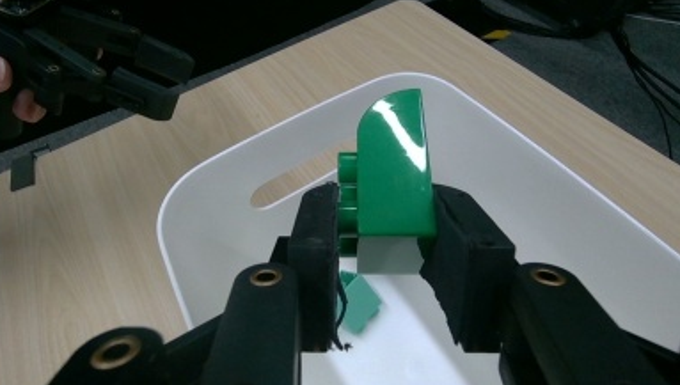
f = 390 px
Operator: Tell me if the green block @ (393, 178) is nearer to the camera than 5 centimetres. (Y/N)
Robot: N
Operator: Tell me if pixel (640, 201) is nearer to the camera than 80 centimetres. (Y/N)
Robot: Y
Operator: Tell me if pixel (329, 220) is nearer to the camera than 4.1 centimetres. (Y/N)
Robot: N
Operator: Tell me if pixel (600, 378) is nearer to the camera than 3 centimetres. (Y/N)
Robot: N
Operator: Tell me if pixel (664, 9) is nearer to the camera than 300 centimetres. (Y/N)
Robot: Y
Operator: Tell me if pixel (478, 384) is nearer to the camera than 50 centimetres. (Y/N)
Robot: Y
